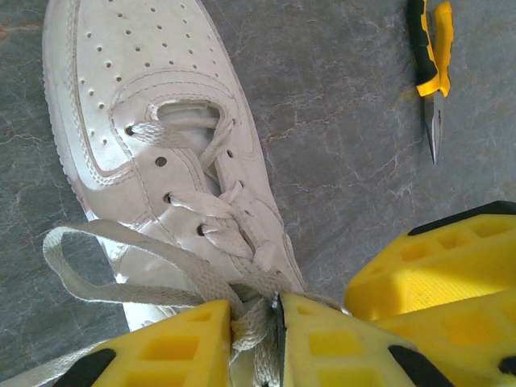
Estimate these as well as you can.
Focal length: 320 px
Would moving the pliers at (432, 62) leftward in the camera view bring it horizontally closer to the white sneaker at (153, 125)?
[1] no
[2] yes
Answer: [2] yes
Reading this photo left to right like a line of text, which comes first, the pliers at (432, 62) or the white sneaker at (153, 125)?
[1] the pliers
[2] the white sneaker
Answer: [2] the white sneaker
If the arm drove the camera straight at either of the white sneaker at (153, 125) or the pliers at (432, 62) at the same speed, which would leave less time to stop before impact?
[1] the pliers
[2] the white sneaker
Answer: [2] the white sneaker
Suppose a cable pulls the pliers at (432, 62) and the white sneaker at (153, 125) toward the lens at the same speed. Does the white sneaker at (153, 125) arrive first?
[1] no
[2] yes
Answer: [2] yes
